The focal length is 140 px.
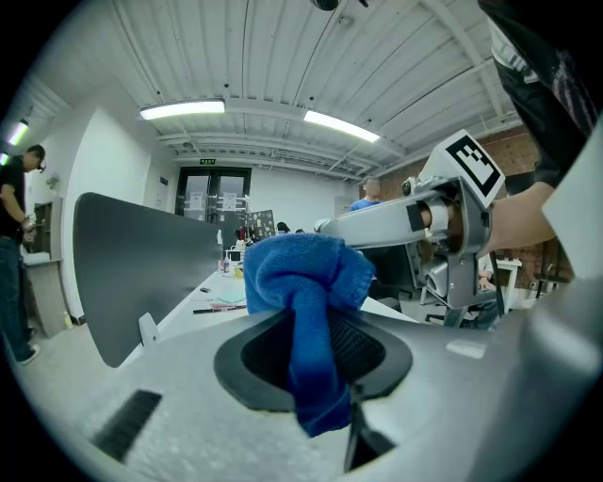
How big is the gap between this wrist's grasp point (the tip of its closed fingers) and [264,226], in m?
1.126

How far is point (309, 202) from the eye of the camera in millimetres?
3790

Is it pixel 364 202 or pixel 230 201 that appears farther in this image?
pixel 230 201

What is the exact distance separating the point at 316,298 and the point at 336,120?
223.0cm

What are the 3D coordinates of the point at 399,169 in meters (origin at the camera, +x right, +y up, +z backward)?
(2.151, 1.586, -2.750)

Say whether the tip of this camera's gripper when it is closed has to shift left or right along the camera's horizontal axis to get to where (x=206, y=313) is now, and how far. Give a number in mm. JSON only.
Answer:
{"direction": "left", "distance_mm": 263}

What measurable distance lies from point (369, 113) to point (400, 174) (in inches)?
63.52

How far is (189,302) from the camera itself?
334 millimetres

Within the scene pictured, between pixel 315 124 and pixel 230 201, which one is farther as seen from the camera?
pixel 230 201

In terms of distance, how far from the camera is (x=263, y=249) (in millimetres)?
100

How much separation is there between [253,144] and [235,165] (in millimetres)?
1191

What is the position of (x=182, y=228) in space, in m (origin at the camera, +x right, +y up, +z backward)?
(-0.340, 0.029, -0.323)

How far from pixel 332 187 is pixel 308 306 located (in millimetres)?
4270

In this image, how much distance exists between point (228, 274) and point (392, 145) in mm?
3439

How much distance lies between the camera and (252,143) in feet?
7.601

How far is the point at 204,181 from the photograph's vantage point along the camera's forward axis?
9.837 feet

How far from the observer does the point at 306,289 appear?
0.289 feet

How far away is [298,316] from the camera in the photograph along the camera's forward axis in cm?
8.3

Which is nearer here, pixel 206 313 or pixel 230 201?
pixel 206 313

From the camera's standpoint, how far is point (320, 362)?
74 mm

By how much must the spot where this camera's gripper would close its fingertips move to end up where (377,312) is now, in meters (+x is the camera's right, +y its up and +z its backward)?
(0.194, -0.153, -0.241)

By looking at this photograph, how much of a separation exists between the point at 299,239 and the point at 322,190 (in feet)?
13.357

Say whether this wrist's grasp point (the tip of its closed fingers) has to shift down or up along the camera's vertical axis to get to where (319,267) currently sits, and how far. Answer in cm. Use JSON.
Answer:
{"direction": "up", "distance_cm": 3.5}

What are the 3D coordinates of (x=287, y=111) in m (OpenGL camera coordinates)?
(-0.252, 1.844, -1.652)

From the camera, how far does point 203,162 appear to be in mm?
2347

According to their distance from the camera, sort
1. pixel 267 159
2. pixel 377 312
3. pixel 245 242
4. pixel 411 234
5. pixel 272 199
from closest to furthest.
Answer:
pixel 411 234, pixel 377 312, pixel 245 242, pixel 267 159, pixel 272 199

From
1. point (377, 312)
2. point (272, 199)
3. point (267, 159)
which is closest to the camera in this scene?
point (377, 312)
